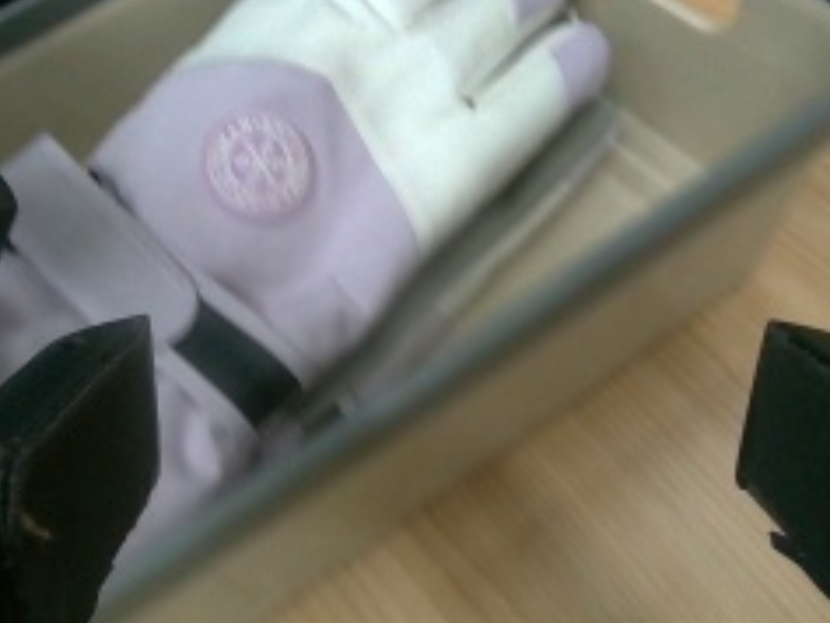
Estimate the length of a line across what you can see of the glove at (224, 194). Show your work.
Actual size: about 8.8 cm
Edge pixels: (134, 109), (365, 328)
Size in the image = sqrt((365 - 134)^2 + (328 - 109)^2) = 318 px
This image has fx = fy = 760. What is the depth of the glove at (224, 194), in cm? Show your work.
Depth = focal length * actual size / size in the image = 760 * 8.8 / 318 = 21.0 cm
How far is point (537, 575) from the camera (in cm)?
20.7
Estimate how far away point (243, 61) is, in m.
0.21
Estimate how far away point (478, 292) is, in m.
0.25
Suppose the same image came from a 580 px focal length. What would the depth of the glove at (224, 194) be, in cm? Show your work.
Depth = focal length * actual size / size in the image = 580 * 8.8 / 318 = 16.1 cm
